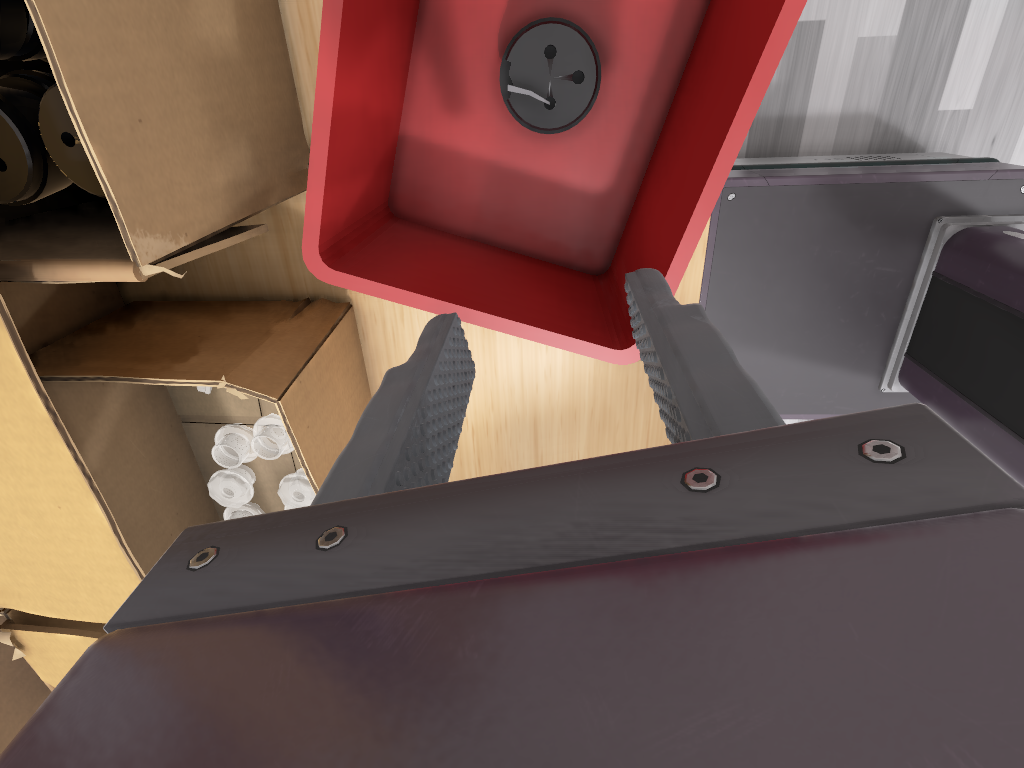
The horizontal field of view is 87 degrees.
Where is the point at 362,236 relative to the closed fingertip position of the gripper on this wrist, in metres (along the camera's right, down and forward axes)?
(-0.082, -0.049, 0.069)

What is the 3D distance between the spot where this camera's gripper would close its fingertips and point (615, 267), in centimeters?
11.8

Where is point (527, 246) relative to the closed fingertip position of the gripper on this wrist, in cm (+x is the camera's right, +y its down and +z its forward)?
(-0.3, -5.5, 10.9)

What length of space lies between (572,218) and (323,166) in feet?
0.435

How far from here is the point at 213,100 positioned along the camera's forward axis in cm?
21.0

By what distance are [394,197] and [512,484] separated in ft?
0.808

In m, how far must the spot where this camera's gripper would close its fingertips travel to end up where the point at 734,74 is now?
0.115

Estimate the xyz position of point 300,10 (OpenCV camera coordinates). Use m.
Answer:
(-0.098, -0.174, 0.250)

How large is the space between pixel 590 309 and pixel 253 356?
16.2cm

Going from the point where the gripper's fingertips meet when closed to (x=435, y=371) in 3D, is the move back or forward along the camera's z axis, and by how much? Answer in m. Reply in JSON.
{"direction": "back", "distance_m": 0.037}

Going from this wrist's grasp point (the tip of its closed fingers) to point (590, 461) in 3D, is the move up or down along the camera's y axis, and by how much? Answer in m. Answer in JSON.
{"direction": "down", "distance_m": 0.031}

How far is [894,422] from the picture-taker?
0.219 ft

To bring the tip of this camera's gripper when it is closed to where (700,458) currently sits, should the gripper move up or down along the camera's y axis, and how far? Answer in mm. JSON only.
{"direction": "down", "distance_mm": 30}

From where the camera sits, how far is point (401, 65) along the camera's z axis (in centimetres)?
24.5

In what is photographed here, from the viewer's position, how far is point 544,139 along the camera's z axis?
0.877 feet

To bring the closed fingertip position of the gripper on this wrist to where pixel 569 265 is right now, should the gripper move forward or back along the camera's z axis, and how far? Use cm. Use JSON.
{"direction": "forward", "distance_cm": 11.3}

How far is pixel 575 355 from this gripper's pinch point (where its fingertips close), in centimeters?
14.5

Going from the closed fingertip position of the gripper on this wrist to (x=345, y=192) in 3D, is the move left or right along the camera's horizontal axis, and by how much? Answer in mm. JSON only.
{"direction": "left", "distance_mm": 82}

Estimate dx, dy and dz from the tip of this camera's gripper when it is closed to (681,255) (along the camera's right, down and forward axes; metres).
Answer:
(0.054, -0.030, 0.025)

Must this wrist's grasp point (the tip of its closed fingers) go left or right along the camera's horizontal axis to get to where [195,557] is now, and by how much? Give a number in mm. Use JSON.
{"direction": "left", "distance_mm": 58}
